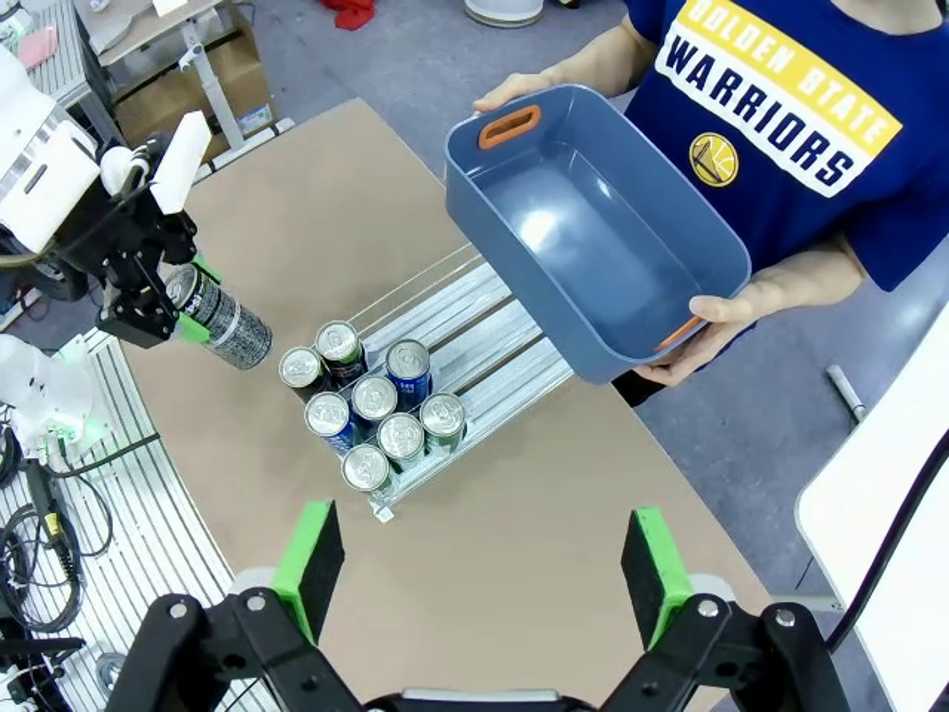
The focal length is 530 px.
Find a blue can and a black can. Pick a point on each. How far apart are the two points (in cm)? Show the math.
Blue can: at (407, 359), depth ~ 61.4 cm
Black can: at (239, 337), depth ~ 44.9 cm
Difference in the image plane ~ 13.5 cm
Depth difference = 61.4 - 44.9 = 16.5 cm
Distance = sqrt(difference in the image plane**2 + depth difference**2) = sqrt(13.5**2 + 16.5**2) = 21.3 cm
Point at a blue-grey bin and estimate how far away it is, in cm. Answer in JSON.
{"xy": [601, 238], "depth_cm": 56.2}
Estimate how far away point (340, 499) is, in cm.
69.3
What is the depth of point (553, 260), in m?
0.550
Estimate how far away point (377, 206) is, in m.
0.846
